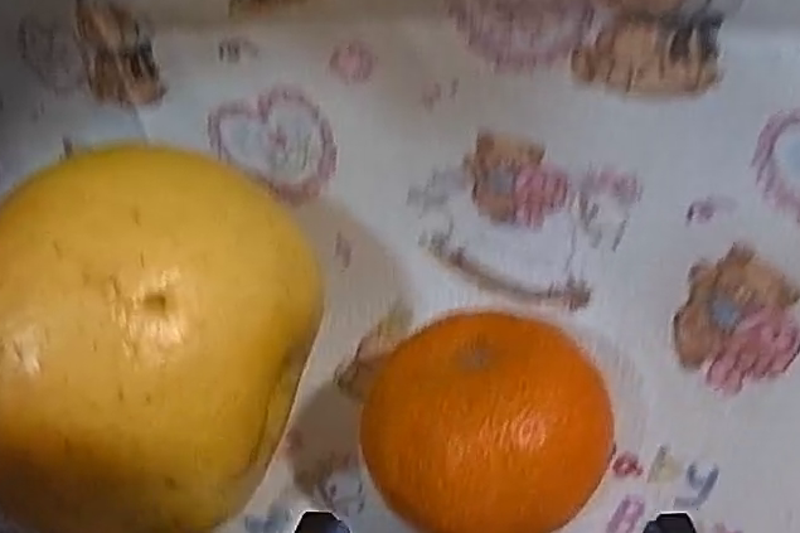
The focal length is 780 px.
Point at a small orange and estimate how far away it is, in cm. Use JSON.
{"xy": [484, 412], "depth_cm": 13.8}
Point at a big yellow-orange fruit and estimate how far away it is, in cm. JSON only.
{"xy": [127, 320], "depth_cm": 12.2}
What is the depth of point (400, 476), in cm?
14.1
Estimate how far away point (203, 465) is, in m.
0.134
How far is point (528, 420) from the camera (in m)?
0.137
